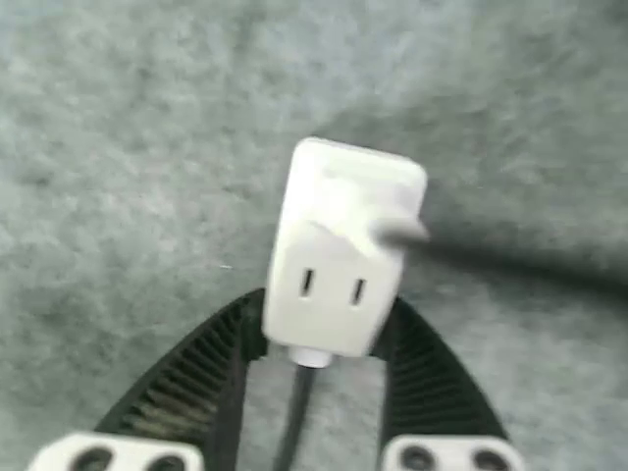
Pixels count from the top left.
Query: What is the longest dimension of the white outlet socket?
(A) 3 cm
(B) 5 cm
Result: B
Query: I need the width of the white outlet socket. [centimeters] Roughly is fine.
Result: 3 cm
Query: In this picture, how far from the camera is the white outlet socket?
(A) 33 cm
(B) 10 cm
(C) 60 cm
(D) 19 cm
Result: B
